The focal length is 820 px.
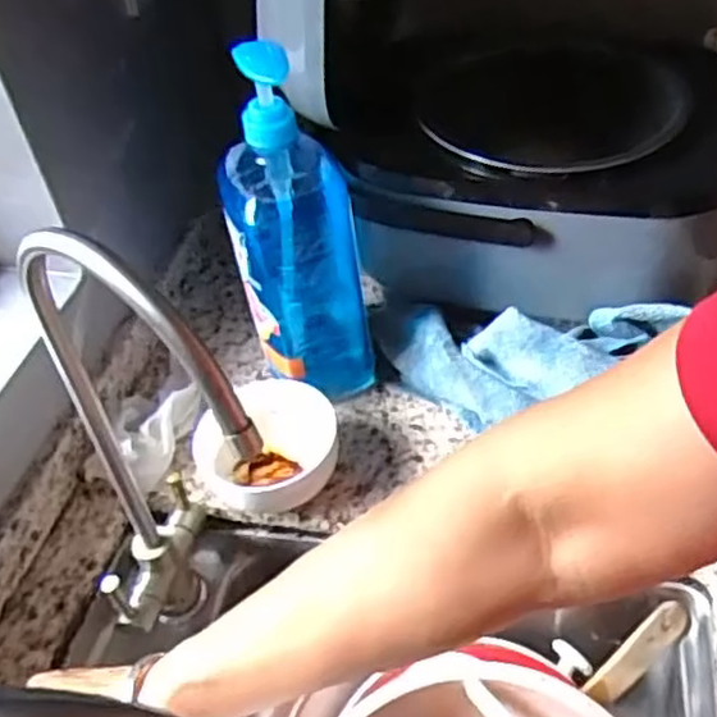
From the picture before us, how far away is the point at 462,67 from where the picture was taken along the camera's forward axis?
29.64 inches

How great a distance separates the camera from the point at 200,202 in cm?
85.1

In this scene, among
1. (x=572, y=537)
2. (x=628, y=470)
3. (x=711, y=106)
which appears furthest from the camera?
(x=711, y=106)

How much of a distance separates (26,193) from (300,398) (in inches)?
10.01

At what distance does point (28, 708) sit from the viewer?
0.803ft

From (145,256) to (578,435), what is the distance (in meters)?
0.518

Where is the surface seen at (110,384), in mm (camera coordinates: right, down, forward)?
(-198, 20, 689)

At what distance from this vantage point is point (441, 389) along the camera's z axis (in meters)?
0.652

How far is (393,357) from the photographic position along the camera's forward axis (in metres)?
0.692

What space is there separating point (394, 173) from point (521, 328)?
5.99 inches

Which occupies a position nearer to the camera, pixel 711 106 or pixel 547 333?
pixel 547 333

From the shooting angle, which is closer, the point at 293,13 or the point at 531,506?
the point at 531,506

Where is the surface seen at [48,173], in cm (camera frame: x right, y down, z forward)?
(-22.6, -13.7, 61.9)

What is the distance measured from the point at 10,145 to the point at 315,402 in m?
0.286

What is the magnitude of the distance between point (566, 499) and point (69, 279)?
0.485m

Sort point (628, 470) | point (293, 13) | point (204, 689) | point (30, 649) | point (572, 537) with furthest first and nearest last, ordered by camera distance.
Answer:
point (293, 13), point (30, 649), point (204, 689), point (572, 537), point (628, 470)

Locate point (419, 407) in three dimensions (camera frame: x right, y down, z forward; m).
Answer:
(0.051, 0.040, 0.679)

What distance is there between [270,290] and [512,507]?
326mm

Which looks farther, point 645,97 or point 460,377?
point 645,97

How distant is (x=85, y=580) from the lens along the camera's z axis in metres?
0.615

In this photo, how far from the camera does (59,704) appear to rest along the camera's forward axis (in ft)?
0.812

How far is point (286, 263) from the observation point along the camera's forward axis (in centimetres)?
58.8

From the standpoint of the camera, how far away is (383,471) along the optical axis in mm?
640
